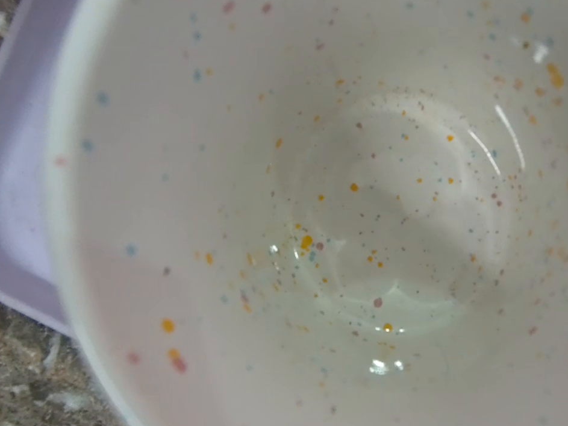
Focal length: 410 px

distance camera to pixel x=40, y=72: 17.2 centimeters
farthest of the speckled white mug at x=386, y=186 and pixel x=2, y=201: Pixel x=2, y=201
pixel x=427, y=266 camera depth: 12.2 centimeters
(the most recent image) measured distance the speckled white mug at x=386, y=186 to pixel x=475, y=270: 3.8 centimeters
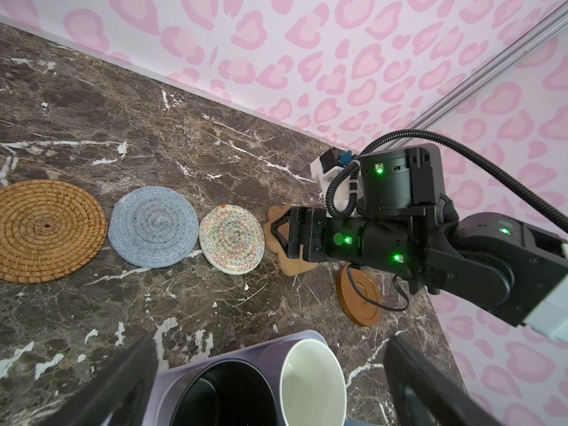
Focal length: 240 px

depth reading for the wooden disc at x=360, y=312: 44.4 centimeters
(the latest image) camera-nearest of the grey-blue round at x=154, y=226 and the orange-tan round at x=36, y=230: The orange-tan round
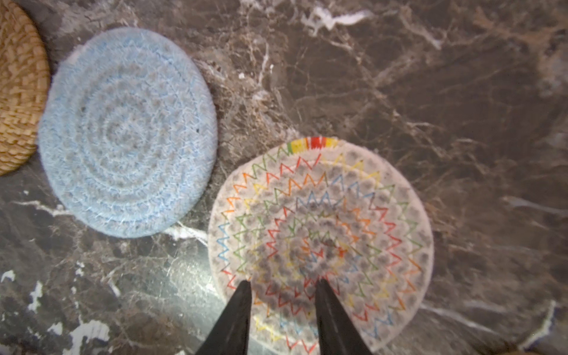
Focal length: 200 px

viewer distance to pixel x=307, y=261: 9.8 centimeters
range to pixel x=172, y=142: 10.4 centimeters
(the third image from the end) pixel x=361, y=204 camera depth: 12.8 centimeters
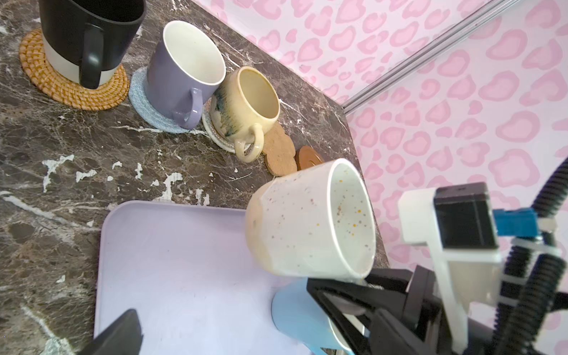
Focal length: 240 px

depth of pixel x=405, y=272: 21.3 centimeters
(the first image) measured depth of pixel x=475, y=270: 11.7 centimeters
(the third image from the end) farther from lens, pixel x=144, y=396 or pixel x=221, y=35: Pixel x=221, y=35
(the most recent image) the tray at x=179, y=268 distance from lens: 26.9 centimeters
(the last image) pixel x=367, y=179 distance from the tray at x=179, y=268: 73.8 centimeters
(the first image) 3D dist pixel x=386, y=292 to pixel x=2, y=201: 14.0 centimeters
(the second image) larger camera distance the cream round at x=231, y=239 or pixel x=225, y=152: Pixel x=225, y=152
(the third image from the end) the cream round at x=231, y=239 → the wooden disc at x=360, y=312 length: 27.0 centimeters
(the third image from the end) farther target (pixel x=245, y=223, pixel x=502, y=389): Pixel x=502, y=389
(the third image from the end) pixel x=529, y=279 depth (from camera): 18.1 centimeters
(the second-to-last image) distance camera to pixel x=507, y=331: 9.1 centimeters
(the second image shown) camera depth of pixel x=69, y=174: 26.7 centimeters
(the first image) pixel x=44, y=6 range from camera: 16.8 centimeters
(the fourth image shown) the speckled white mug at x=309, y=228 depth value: 17.9 centimeters
